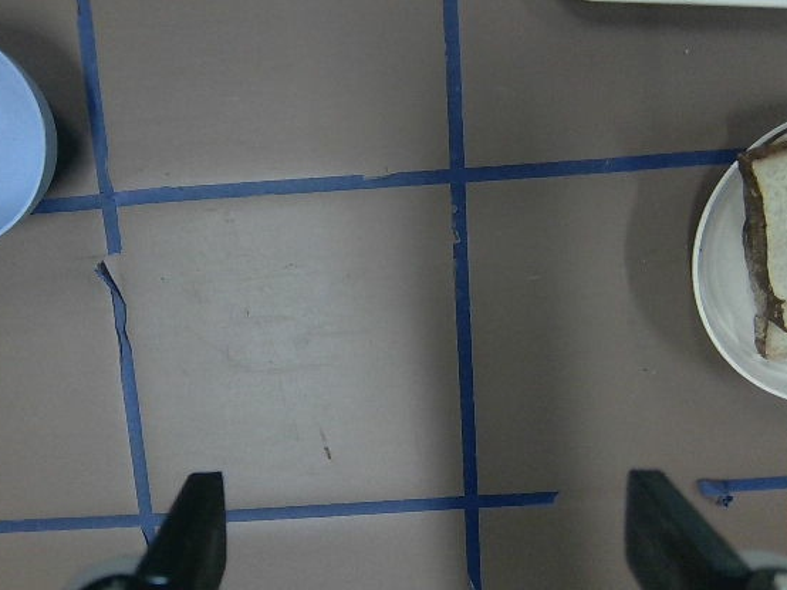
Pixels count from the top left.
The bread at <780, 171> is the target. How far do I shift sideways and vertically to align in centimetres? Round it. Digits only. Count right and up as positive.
[23, 8]
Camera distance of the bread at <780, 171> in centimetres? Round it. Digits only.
39
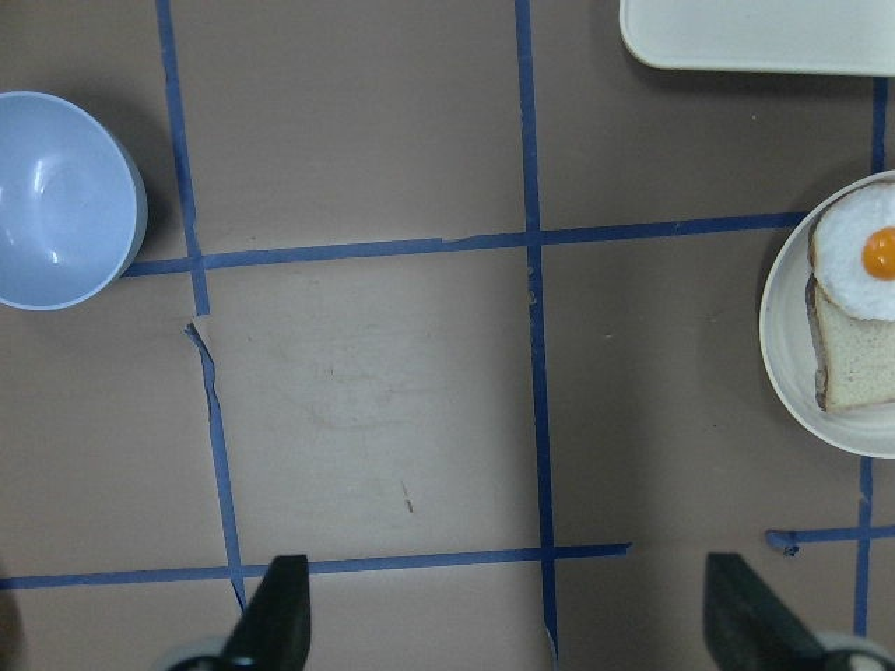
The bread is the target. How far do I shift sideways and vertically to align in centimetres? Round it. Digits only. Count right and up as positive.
[26, 2]
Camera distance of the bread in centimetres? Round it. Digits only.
45
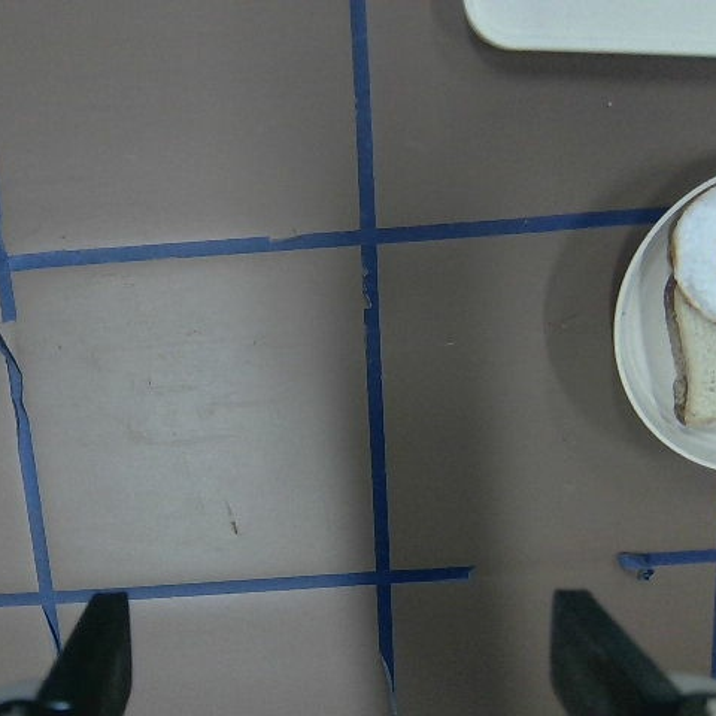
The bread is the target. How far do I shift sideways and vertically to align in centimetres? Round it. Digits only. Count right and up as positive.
[26, 3]
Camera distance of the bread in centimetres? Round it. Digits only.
44
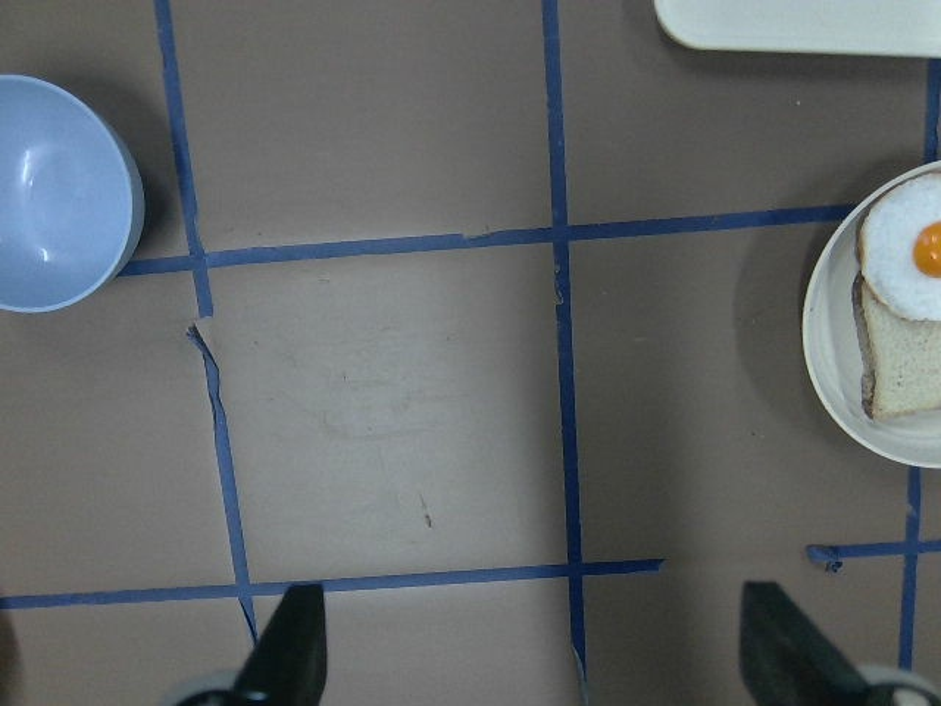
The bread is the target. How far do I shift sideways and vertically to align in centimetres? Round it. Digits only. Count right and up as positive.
[26, 3]
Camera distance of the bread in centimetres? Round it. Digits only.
44
